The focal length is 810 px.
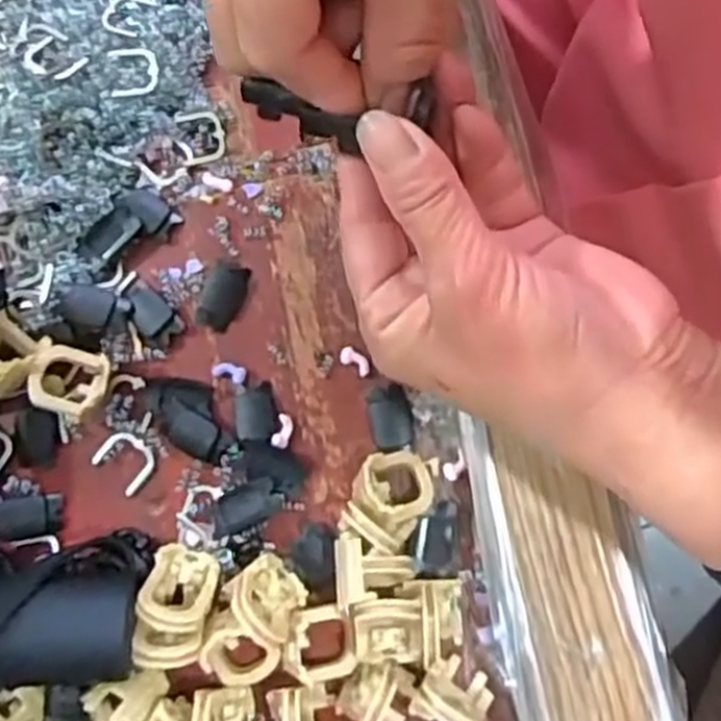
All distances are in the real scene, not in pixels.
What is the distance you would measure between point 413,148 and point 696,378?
0.094 meters

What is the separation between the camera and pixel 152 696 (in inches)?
10.59

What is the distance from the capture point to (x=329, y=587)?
28.1 centimetres

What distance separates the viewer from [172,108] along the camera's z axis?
0.288 metres

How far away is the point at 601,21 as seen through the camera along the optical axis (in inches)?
13.87

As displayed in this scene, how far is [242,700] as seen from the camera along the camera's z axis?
278 millimetres

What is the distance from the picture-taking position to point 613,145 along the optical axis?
344 mm

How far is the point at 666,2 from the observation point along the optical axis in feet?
0.957

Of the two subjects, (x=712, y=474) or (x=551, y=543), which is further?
(x=551, y=543)

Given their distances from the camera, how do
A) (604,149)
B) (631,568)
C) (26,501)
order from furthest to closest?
(604,149) > (26,501) > (631,568)

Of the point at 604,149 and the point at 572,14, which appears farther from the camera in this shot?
the point at 572,14

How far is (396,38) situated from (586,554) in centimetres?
16.6

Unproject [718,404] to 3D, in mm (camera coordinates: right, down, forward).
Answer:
(91, 10, 209)

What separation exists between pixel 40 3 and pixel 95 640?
22.0cm

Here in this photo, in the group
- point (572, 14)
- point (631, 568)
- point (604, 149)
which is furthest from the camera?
point (572, 14)

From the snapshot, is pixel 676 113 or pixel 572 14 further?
pixel 572 14

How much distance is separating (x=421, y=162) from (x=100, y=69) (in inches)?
5.67

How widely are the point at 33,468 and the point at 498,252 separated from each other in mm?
183

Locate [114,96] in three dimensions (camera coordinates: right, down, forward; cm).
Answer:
(-8.8, -9.5, 28.2)

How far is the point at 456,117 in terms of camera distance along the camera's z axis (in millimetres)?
222

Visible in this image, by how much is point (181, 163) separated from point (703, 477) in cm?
20.0

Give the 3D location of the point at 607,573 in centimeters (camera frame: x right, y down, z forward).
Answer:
(7.6, 6.3, 26.1)

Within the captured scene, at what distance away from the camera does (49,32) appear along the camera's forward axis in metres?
0.282
